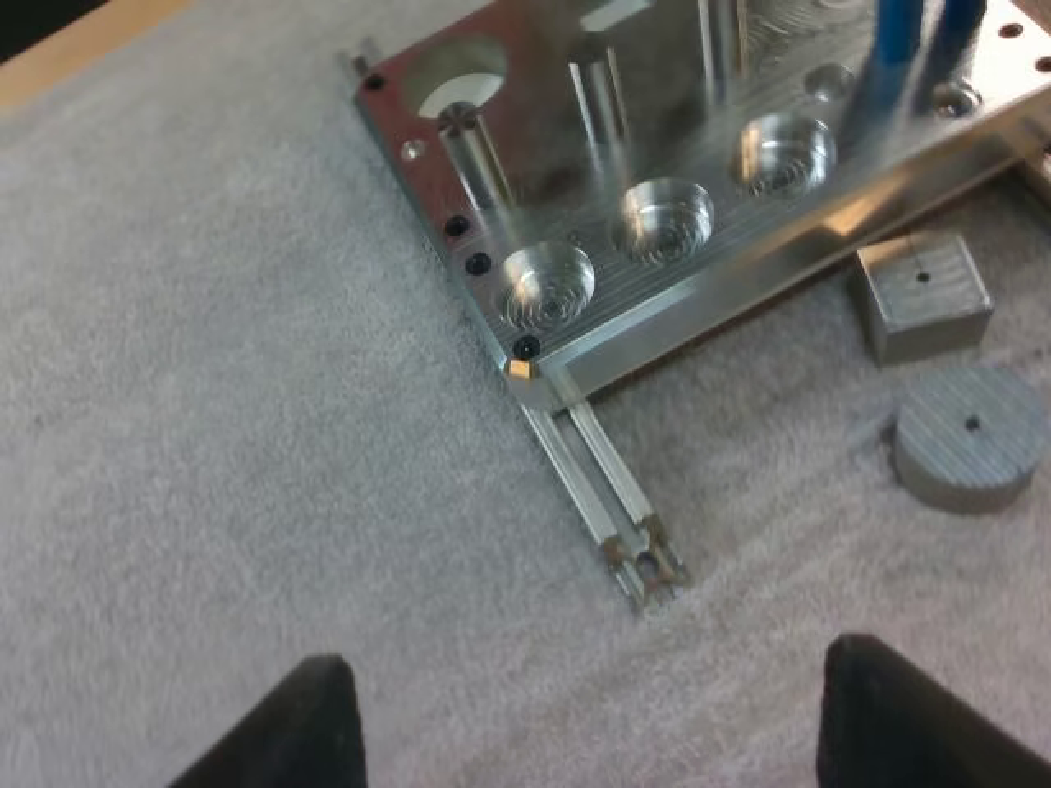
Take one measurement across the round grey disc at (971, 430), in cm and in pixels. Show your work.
Physical size ≈ 5.2 cm
Edges: (971, 368), (971, 513)
Size in pixels = 513 - 368 = 145 px
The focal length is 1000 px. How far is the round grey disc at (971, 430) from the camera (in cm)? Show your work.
Distance = focal length · physical size / size in pixels = 1000 · 5.2 / 145 = 35.9 cm
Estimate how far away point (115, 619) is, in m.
0.43
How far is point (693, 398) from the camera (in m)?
0.41
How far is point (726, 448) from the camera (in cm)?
40.0
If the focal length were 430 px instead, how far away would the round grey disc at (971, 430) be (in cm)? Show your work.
Distance = focal length · physical size / size in pixels = 430 · 5.2 / 145 = 15.4 cm
